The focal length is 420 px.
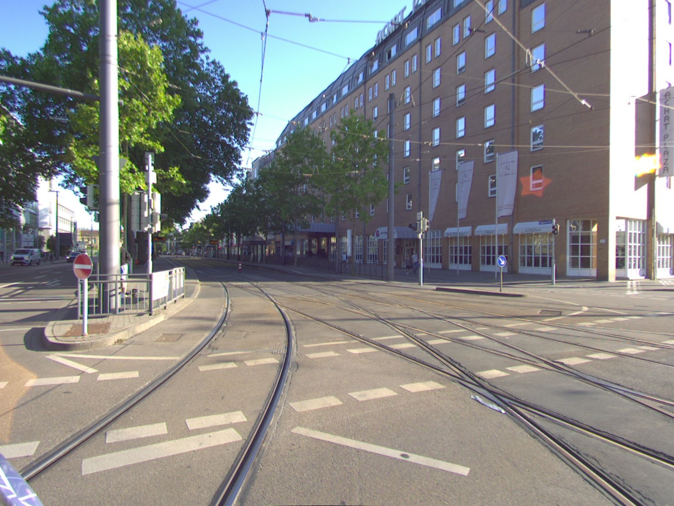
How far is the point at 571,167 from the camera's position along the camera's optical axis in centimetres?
2774

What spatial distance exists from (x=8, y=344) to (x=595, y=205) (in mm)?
29238

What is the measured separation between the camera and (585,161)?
26916 mm

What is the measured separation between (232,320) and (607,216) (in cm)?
2452

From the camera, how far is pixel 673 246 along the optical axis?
30460 millimetres

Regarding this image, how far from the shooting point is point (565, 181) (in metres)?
28.1

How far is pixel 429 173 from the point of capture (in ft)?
135

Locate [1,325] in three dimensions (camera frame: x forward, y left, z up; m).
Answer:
(9.27, 7.55, -1.59)

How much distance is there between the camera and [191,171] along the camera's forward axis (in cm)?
3768

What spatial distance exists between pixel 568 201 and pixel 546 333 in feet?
73.1

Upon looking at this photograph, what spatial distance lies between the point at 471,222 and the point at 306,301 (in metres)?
24.4

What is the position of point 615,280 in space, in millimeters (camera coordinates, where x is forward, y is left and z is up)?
(25770, -16755, -1583)

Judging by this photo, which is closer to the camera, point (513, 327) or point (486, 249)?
point (513, 327)

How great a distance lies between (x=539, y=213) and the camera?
29.9 m

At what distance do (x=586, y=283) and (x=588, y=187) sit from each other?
6026 millimetres

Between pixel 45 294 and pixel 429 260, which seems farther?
pixel 429 260

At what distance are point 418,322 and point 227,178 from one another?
32.7m

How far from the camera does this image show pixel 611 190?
2557 cm

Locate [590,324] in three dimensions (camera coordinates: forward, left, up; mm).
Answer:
(10436, -6181, -1689)

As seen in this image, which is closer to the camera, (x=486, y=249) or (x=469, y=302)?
(x=469, y=302)

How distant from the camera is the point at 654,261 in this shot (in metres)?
28.3

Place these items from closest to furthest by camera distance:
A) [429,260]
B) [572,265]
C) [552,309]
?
1. [552,309]
2. [572,265]
3. [429,260]

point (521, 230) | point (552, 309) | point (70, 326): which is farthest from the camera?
point (521, 230)
